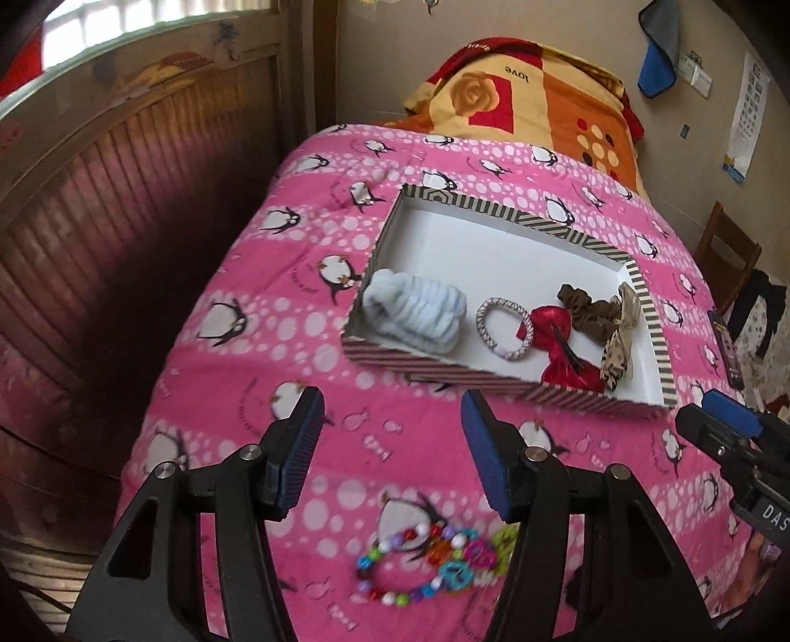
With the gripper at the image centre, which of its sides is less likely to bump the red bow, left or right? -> left
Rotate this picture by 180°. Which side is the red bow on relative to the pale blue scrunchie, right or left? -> left
